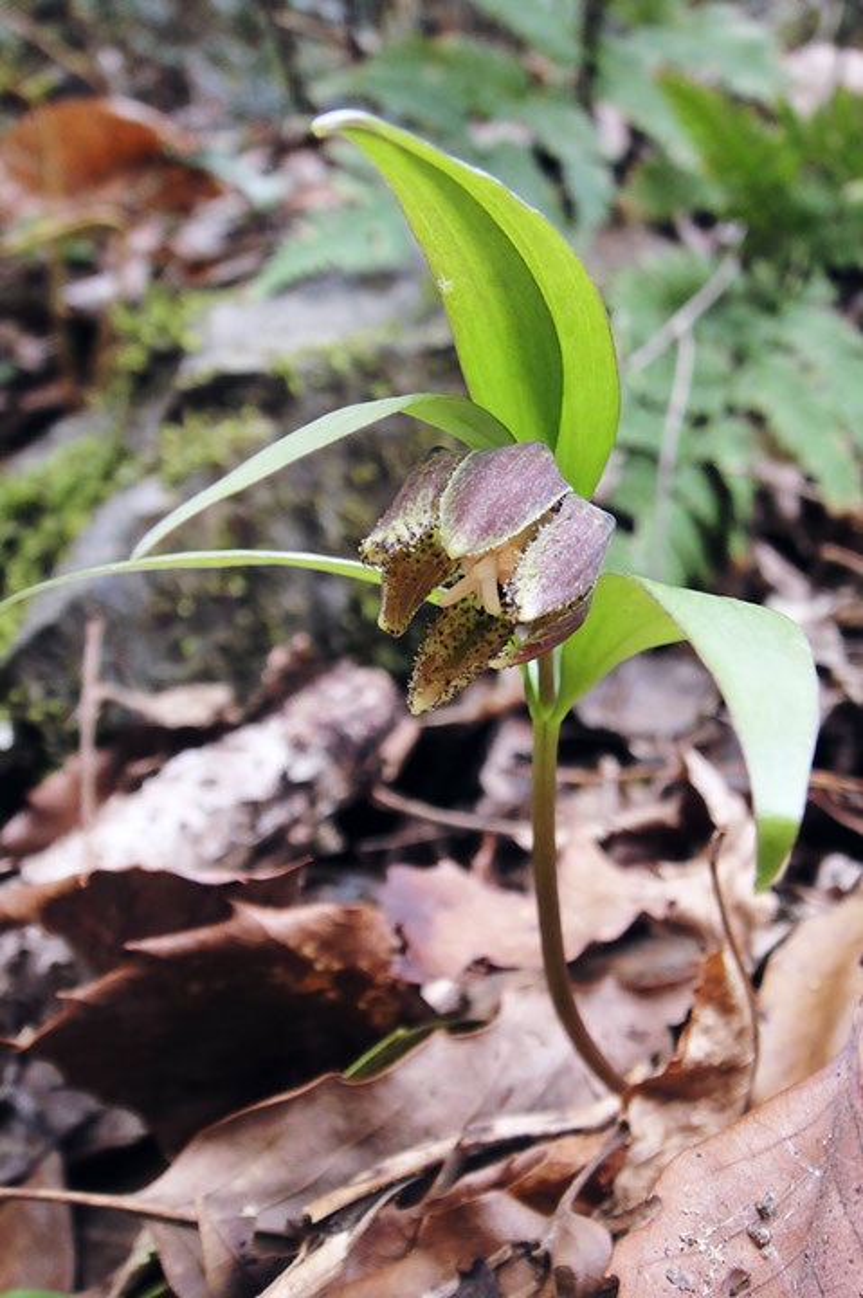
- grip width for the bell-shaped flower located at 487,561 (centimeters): 2.7
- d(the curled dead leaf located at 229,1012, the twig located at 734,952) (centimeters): 8.4
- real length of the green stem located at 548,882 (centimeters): 6.1
